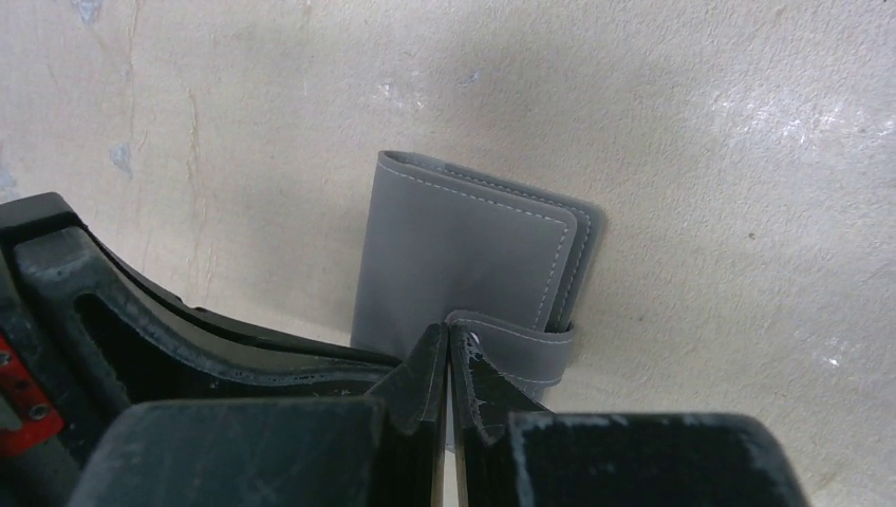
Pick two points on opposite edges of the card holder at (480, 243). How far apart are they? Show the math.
Actual size ≈ 7.9 cm
Opposite edges: (364, 244), (575, 299)
Size in the image = √((575 - 364)² + (299 - 244)²) = 218 px
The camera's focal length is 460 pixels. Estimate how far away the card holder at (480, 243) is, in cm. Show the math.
Distance = focal length · actual size / size in the image = 460 · 7.9 / 218 = 16.7 cm
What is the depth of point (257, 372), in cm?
10.8
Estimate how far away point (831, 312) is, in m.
0.13
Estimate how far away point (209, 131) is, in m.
0.20
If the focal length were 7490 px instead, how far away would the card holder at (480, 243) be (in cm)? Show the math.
Distance = focal length · actual size / size in the image = 7490 · 7.9 / 218 = 271.4 cm
